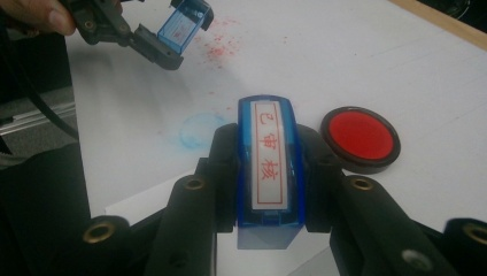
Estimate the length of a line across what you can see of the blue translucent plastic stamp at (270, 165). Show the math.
True span ≈ 5.9 cm
Endpoints: (270, 96), (270, 248)
Span in the image = 248 − 96 = 152 px
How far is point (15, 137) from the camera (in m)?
1.029
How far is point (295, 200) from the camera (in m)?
0.082
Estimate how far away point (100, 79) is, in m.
0.275
